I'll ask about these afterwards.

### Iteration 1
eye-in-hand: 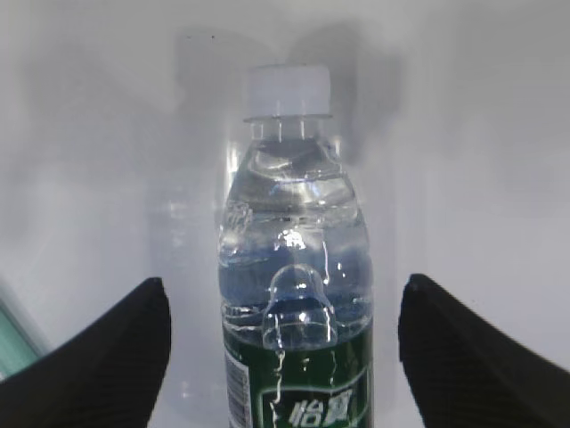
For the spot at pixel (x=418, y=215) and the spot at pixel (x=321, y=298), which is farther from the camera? spot at pixel (x=418, y=215)

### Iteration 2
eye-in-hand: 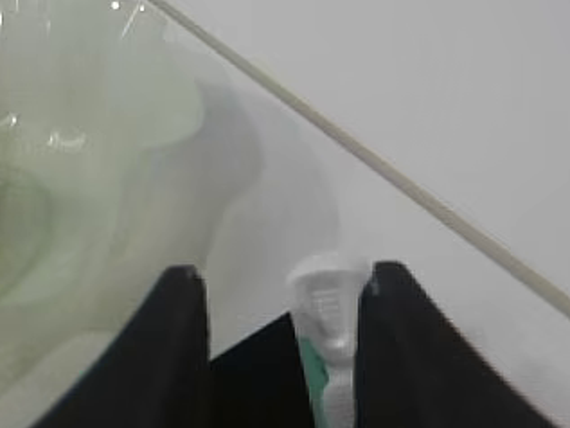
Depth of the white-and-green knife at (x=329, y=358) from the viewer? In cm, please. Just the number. 15.9
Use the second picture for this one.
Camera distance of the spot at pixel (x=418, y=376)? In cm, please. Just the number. 9.0
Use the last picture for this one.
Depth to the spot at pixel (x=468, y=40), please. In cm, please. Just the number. 39.9
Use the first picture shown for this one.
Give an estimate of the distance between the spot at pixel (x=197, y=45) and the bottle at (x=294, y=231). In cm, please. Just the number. 9.1
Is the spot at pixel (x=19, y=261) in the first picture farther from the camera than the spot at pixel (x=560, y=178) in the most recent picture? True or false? False.
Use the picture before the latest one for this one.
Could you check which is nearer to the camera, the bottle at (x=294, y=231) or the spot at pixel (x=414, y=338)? spot at pixel (x=414, y=338)
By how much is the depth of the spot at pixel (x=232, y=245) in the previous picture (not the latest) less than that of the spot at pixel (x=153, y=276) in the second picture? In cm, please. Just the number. 15.0
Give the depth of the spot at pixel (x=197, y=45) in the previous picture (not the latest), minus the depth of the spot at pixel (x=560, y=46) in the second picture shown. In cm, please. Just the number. -20.3
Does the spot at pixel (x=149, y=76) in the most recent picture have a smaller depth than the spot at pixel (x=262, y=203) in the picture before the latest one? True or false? False.
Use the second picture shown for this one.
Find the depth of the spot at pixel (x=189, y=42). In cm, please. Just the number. 42.8
